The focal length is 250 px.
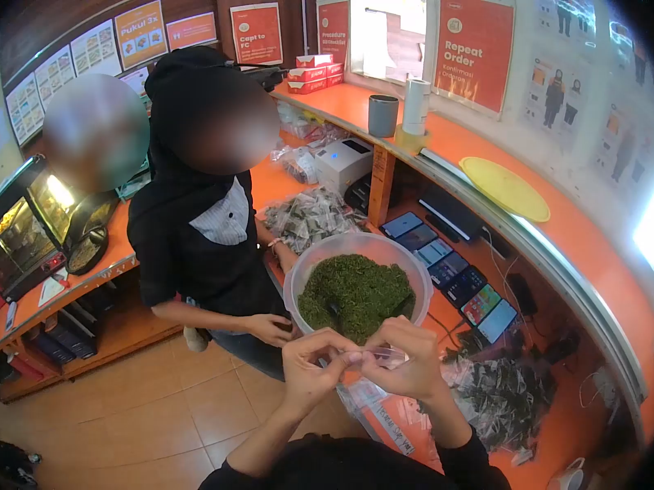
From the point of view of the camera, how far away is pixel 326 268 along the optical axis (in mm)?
539

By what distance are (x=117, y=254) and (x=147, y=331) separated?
0.696 metres

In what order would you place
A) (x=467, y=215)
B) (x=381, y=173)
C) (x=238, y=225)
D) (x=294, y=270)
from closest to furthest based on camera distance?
(x=294, y=270) < (x=238, y=225) < (x=381, y=173) < (x=467, y=215)

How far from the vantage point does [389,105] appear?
0.598 m

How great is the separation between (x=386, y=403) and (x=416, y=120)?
26.79 inches

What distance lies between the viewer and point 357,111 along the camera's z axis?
48.51 inches

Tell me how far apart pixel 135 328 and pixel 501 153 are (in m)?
2.758

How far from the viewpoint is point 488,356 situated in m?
0.500

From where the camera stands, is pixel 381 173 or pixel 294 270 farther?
pixel 381 173

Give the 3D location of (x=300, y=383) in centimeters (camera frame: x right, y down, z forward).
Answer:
(-2.8, 15.6, 25.1)

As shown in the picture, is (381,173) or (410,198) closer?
(381,173)

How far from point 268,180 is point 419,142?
3.530 feet

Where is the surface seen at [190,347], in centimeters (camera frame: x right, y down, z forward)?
(-46.6, 35.0, 72.1)

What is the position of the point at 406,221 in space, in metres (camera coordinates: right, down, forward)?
(0.286, -0.087, 0.877)

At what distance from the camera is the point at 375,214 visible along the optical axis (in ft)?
2.706

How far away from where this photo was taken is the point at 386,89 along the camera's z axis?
108.8cm

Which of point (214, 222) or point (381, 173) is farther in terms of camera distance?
point (381, 173)

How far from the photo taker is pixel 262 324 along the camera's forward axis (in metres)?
0.572

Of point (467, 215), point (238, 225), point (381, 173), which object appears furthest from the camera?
point (467, 215)

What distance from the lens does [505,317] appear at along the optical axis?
58.5cm

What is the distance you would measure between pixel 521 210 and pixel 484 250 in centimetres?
41.0

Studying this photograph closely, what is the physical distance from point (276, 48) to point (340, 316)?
1.662m

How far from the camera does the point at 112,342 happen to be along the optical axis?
4.070ft
